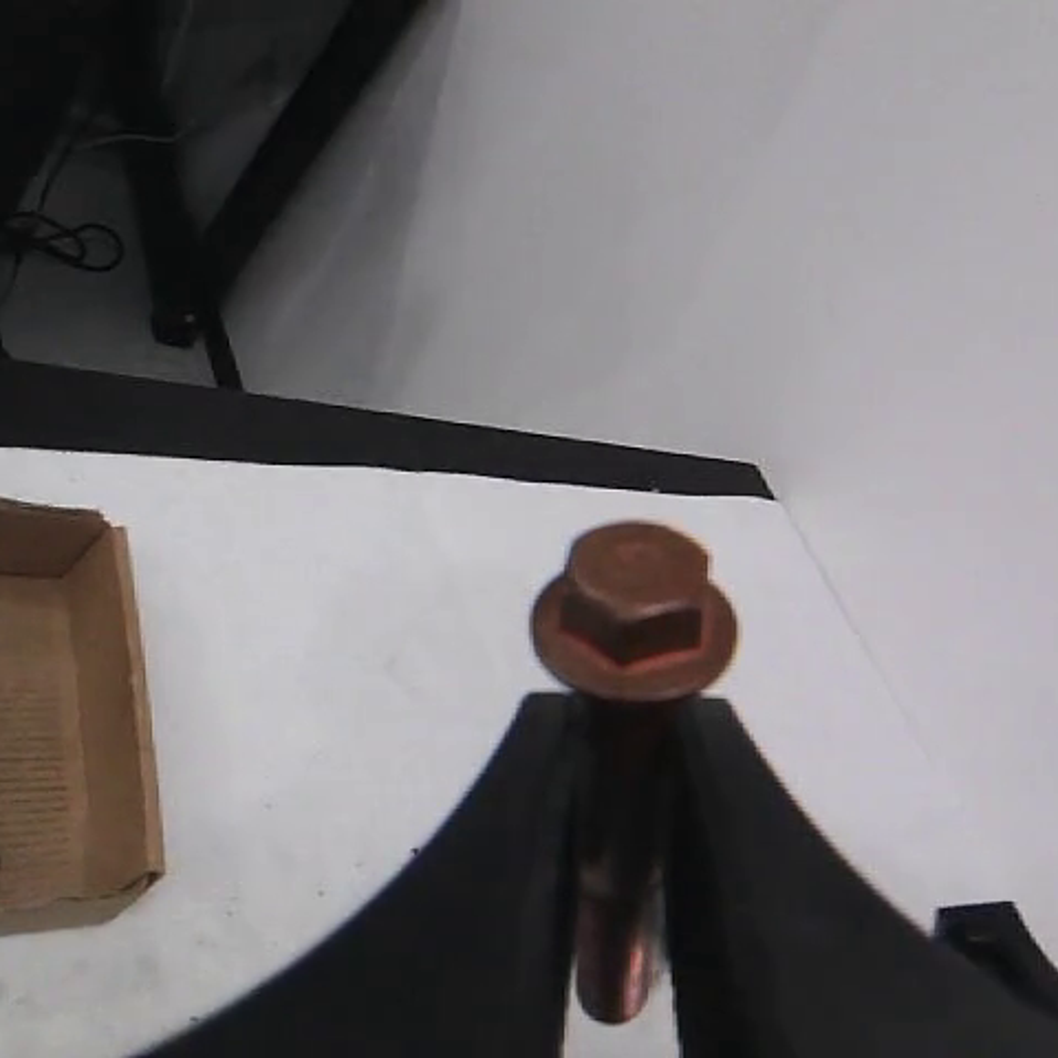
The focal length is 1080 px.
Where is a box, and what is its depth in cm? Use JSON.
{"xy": [27, 682], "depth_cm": 42.4}
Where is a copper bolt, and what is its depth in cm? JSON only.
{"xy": [635, 627], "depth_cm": 9.6}
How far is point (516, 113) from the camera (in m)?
1.157
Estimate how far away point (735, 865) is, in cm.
8.3
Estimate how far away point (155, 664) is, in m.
0.466
